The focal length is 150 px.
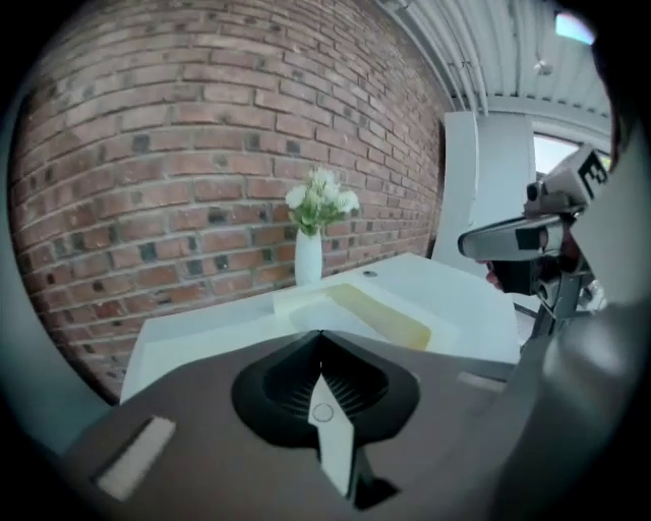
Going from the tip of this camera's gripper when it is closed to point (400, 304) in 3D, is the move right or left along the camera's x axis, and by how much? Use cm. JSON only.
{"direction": "right", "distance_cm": 16.1}

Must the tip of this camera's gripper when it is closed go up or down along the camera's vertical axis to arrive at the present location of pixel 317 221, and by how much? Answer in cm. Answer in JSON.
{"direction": "up", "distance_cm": 13.2}

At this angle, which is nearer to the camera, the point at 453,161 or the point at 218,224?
the point at 218,224

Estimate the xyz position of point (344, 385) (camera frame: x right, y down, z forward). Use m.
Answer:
(0.012, 0.072, 0.073)

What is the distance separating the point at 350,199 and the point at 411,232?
817 mm

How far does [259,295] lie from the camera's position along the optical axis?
1.380 ft

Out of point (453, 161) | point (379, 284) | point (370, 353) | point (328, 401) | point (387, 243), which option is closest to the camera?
point (370, 353)

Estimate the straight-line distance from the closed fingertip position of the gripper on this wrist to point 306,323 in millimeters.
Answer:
238

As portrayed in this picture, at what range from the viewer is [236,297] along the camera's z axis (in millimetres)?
384

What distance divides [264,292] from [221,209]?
0.257 m

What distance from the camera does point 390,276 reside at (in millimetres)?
580

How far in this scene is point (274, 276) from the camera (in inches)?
17.25

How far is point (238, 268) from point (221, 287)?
0.228 ft

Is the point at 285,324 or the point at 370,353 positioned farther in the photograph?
the point at 285,324

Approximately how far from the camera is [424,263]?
74.7 cm

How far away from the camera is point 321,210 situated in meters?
0.301

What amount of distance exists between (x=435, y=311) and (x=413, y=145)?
2.910 ft

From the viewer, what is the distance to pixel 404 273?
0.617 meters

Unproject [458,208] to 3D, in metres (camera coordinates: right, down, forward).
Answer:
(1.057, -0.400, 0.951)

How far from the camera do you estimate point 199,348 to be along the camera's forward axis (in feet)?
0.737

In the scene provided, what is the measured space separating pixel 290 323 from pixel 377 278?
370 millimetres

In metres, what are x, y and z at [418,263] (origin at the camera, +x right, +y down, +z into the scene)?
(0.502, 0.023, 0.741)

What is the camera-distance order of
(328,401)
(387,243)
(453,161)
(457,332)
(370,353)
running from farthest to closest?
1. (453,161)
2. (387,243)
3. (457,332)
4. (328,401)
5. (370,353)

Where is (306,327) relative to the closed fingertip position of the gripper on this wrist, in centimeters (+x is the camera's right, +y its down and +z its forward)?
(-4.6, 9.5, 20.6)

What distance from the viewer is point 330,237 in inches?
20.63

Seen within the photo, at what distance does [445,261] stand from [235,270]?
1.472 metres

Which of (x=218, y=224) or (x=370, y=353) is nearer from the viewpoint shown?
(x=370, y=353)
